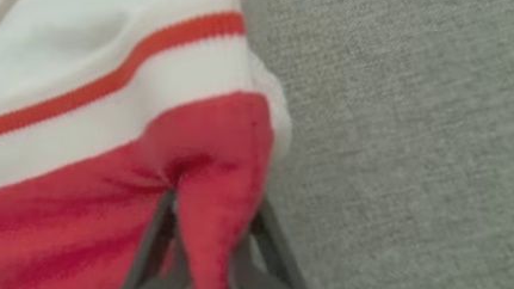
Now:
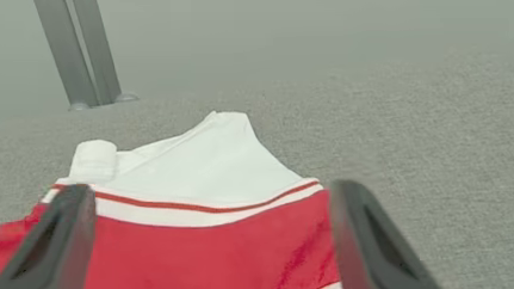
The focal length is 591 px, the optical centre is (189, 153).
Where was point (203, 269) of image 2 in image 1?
out of view
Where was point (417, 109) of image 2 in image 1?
out of view
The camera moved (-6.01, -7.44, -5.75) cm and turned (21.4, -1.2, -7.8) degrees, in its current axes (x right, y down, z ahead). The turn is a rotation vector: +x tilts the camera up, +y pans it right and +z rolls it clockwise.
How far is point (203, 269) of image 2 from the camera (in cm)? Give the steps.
In image 1: out of view, so can't triangulate
Estimated depth ≈ 28.7 cm
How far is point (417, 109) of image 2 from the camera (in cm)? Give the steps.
In image 1: out of view, so can't triangulate
Estimated depth ≈ 39.4 cm
